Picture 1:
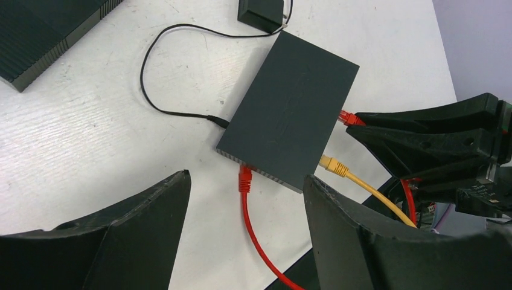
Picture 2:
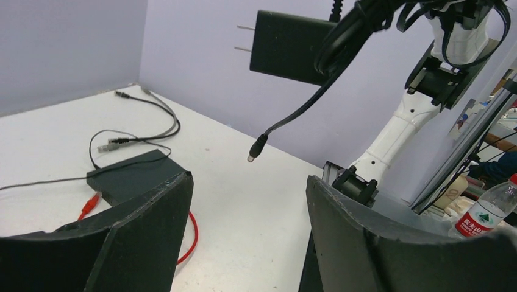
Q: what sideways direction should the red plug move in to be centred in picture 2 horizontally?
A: right
